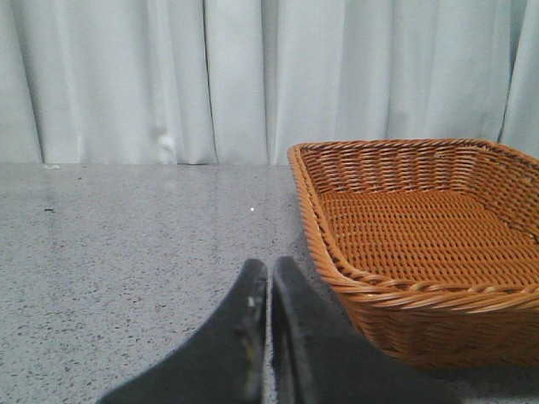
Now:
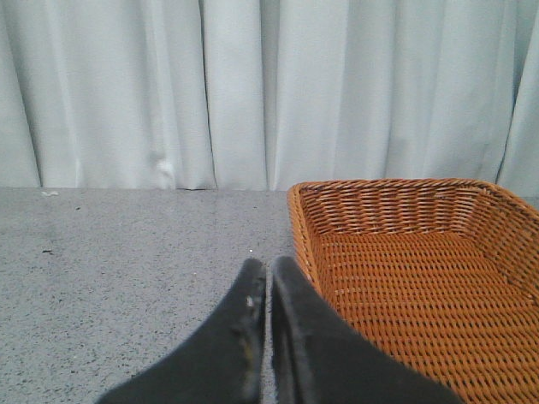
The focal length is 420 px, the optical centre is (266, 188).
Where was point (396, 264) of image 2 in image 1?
[397, 214]
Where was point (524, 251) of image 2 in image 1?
[525, 196]
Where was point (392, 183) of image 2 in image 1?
[392, 143]
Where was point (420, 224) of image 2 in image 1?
[420, 183]
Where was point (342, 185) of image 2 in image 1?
[342, 145]
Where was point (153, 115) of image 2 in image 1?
[155, 89]
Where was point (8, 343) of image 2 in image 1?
[9, 278]
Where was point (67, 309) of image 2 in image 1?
[68, 253]
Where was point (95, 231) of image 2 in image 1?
[96, 195]
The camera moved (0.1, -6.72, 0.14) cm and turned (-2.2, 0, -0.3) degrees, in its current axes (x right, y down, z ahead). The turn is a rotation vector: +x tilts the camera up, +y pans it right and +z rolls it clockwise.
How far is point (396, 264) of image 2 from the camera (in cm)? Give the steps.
Same point in image 1: (397, 214)
Lens distortion: small
Without the rotation = (397, 214) rotated by (2.2, 0, 0.3) degrees = (397, 199)
Parallax in y = 199 − 264 = -65 px
Pixels from centre = 199 − 188 = 11 px
Depth = (focal length × move down − pixels from centre × move ahead) / parallax = (420 × (-6.72) − 11 × 0.14) / (-65) = (-2822.4 − 1.54) / (-65) = -2823.94 / (-65) = 43.4 cm
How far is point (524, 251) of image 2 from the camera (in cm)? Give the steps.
Same point in image 1: (525, 196)
Lens distortion: small
Without the rotation = (525, 196) rotated by (2.2, 0, 0.3) degrees = (525, 181)
Parallax in y = 181 − 251 = -70 px
Pixels from centre = 181 − 188 = -7 px
Depth = (focal length × move down − pixels from centre × move ahead) / parallax = (420 × (-6.72) − (-7) × 0.14) / (-70) = (-2822.4 − (-0.98)) / (-70) = -2821.42 / (-70) = 40.3 cm
